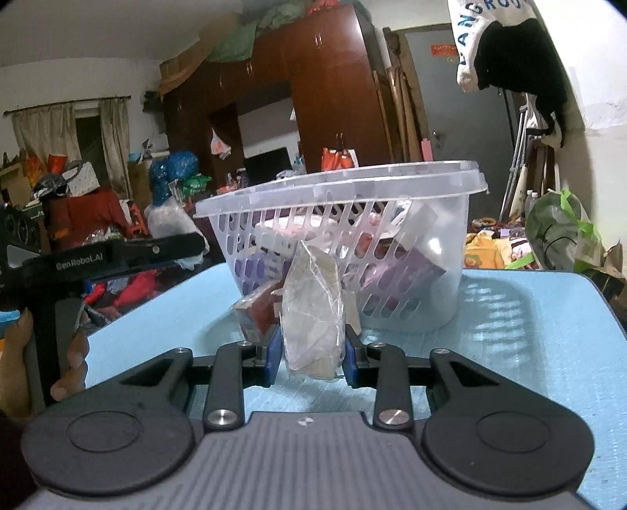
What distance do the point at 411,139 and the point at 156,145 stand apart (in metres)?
3.100

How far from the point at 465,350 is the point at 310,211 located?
0.529 ft

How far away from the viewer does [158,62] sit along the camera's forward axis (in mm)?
3134

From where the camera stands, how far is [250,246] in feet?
0.931

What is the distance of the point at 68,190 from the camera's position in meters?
2.118

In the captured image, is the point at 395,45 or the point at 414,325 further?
the point at 395,45

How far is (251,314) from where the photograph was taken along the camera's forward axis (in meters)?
0.229

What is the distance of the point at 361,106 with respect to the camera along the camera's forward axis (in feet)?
6.866

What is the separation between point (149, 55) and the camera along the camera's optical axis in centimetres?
287.6

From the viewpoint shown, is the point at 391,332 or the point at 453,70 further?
the point at 453,70

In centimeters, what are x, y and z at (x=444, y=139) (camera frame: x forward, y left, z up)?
(216.0, -114.2, 104.3)

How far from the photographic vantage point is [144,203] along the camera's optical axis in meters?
3.175

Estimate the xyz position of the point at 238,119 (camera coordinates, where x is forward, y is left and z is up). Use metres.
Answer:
(3.217, 0.886, 1.743)

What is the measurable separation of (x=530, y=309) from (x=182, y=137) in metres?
3.738

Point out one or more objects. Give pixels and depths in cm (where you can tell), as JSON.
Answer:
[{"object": "light blue worktop", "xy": [529, 333], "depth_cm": 18.2}, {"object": "clear slotted basket", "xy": [345, 235]}, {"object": "clear plastic packet", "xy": [314, 314]}, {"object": "reddish packet", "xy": [254, 310], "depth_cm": 23.2}]

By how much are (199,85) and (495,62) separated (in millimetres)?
3076

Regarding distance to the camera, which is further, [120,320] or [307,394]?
[120,320]

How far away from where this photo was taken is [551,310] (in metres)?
0.198
